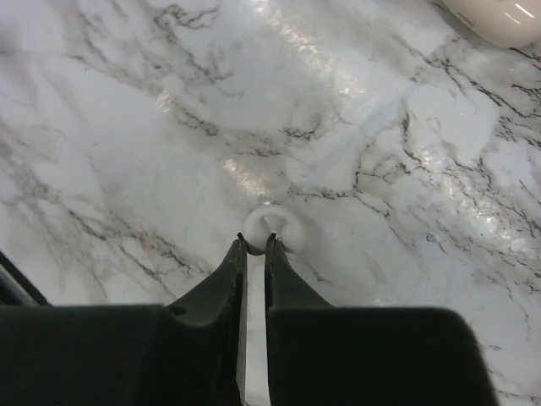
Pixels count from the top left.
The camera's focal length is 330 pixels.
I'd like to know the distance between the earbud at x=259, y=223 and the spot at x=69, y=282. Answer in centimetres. 14.2
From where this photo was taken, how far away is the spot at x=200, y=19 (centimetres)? 16.9
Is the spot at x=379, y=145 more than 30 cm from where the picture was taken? Nope.
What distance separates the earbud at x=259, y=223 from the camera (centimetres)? 18.2
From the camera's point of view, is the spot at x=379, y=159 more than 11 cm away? Yep.
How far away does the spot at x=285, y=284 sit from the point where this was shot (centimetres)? 9.4
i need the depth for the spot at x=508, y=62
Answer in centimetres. 14.3
